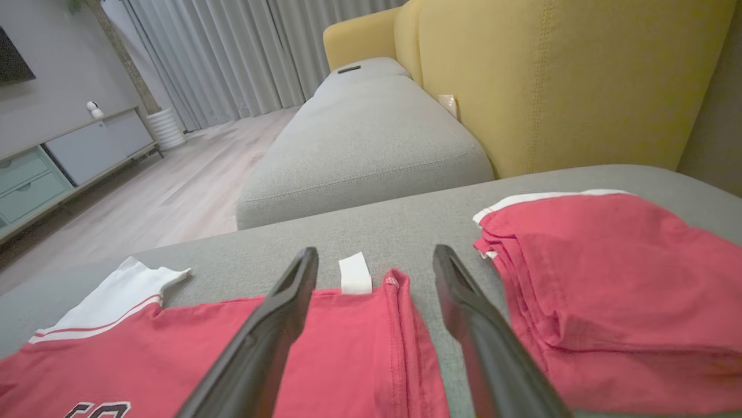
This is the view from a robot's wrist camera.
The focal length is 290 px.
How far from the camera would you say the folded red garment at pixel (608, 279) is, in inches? 6.7 inches
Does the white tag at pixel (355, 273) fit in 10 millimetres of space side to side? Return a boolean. false
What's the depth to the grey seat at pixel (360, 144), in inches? 24.8 inches
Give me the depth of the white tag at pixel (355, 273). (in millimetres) 262 millimetres
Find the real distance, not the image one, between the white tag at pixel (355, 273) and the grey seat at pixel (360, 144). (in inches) 17.1 inches
